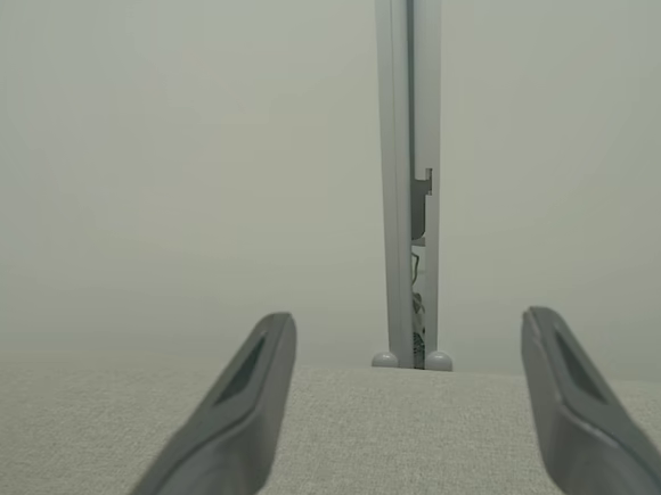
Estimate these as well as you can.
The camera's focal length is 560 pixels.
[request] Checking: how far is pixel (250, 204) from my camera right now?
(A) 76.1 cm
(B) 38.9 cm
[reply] (A)
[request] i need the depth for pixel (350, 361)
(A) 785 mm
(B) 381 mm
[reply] (A)
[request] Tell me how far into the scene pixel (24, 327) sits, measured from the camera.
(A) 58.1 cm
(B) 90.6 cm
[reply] (B)
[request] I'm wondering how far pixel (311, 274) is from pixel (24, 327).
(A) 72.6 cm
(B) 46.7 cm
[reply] (B)
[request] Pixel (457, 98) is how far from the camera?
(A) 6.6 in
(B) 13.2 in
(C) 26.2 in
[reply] (C)
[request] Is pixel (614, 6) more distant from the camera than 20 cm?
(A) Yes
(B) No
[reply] (A)
